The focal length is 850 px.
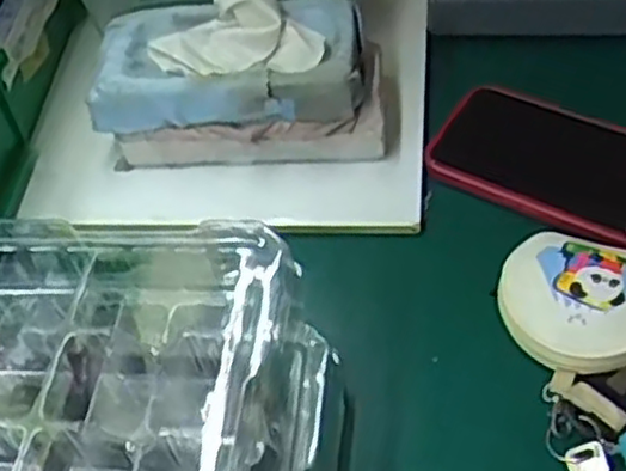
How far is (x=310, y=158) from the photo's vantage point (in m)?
0.523

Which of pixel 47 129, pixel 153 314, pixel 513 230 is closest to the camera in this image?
pixel 153 314

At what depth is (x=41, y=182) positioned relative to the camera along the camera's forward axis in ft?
1.811

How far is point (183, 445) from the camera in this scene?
0.334 m

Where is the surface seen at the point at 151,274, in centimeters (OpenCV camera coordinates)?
(-7.8, 1.9, 40.3)

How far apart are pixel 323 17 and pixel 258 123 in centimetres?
7.7

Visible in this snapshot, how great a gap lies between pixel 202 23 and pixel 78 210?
0.486 feet

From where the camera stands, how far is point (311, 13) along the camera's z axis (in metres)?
0.516

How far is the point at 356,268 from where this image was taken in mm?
482

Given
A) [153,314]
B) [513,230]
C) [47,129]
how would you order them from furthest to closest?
1. [47,129]
2. [513,230]
3. [153,314]

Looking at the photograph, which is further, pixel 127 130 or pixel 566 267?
pixel 127 130

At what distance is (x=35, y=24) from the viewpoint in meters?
0.568

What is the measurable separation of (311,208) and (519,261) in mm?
158

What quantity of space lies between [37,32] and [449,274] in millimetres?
321

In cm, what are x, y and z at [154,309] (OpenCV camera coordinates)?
(-7.6, 3.5, 40.1)

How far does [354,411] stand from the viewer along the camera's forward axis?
1.408 feet

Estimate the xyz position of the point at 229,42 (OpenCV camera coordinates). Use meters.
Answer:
(-0.049, -0.114, 0.502)

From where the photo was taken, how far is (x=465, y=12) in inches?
22.48

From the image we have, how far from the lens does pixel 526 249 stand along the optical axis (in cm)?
44.8

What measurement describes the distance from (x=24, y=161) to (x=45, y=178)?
19 millimetres

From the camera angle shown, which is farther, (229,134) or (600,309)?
(229,134)

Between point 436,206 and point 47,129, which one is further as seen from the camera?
point 47,129

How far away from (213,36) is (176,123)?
5.8 centimetres
